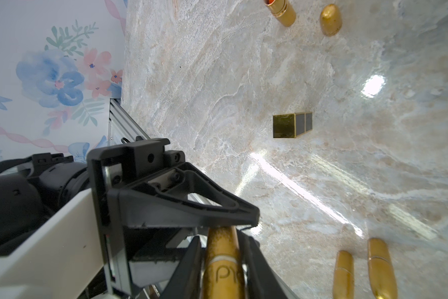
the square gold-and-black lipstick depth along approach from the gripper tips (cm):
9
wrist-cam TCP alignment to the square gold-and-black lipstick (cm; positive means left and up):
-6, 3
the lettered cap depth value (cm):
8
